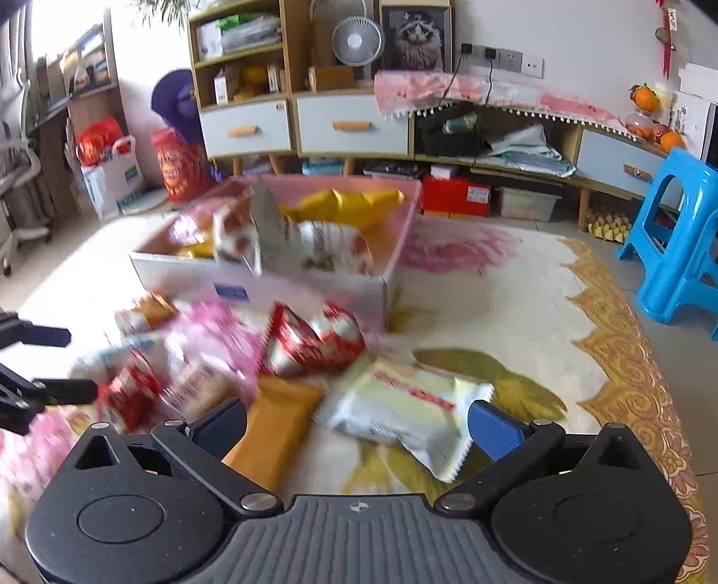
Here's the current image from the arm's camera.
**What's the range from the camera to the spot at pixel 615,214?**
102.2 centimeters.

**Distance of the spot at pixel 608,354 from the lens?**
21.4 centimeters.

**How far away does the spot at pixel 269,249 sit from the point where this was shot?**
24.2 centimeters.

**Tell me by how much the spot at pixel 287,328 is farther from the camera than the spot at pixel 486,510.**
16.0 centimeters.

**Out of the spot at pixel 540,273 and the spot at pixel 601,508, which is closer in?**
The spot at pixel 601,508.

